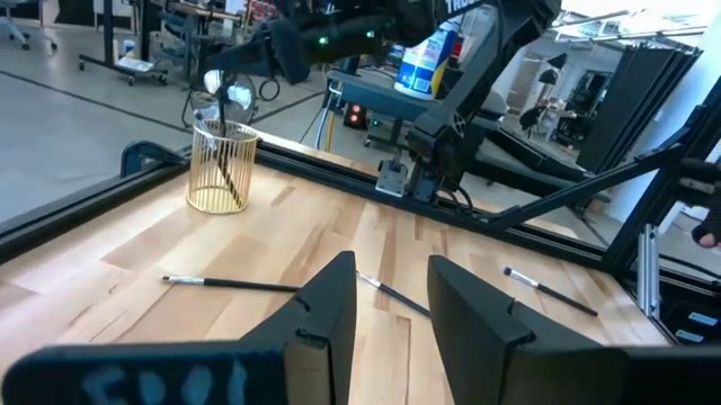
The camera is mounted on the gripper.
Question: Point (701, 183) is how far from the camera (inches)? Use a full sentence.
Answer: Looking through the camera, point (701, 183) is about 20.9 in away.

Question: Which one is farther, camera-wise: point (326, 192) or point (176, 72)? Use a full sentence.
Answer: From the camera's viewpoint, the farther of point (326, 192) and point (176, 72) is point (176, 72).

Question: Tell me the distance from the viewpoint to point (346, 241). [inches] Use a full sentence.
Answer: The image puts point (346, 241) at a depth of 19.1 in.

Question: Need to know the nearer one: point (336, 108) or point (55, 236). Use a full sentence.
Answer: Between point (336, 108) and point (55, 236), the one more in the foreground is point (55, 236).

Question: Measure point (98, 123) to point (336, 108), straight line. [inches] Use a full sentence.
Answer: The direct distance between point (98, 123) and point (336, 108) works out to 91.4 in.

